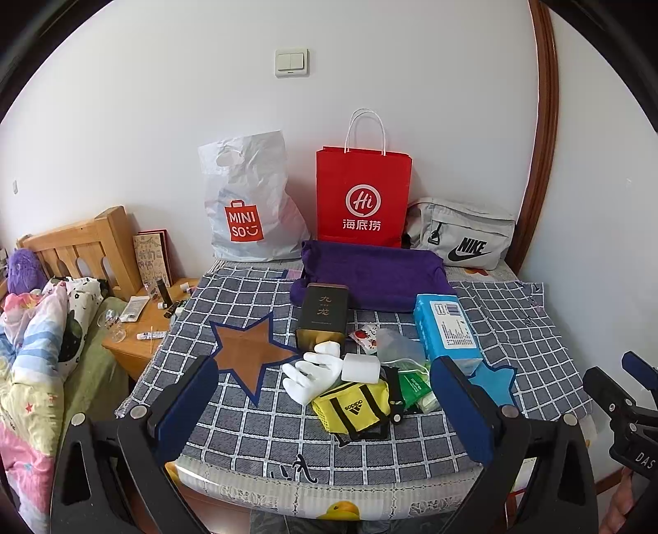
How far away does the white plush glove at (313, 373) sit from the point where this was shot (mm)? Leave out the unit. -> 355
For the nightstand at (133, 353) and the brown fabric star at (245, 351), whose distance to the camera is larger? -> nightstand
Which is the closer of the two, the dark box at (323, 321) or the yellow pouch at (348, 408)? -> yellow pouch
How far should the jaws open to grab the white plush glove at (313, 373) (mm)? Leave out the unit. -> 92
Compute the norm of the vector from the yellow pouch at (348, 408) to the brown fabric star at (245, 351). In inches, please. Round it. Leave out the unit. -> 8
